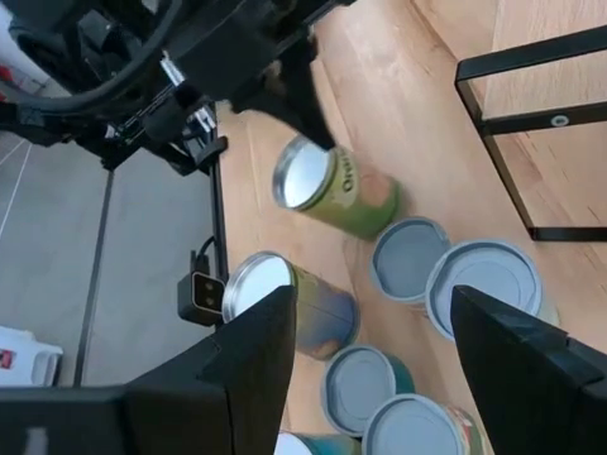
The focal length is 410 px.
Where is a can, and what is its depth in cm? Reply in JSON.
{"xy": [334, 188], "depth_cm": 31.7}
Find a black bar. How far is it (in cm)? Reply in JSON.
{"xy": [544, 52], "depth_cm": 15.5}
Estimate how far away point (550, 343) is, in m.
0.07
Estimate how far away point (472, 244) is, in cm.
24.6
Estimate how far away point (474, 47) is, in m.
0.42
